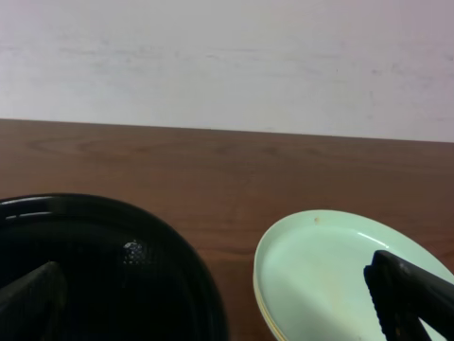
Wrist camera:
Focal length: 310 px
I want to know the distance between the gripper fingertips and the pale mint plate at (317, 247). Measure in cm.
27.2
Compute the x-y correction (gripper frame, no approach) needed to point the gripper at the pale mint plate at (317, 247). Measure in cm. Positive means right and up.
11.8, -14.5
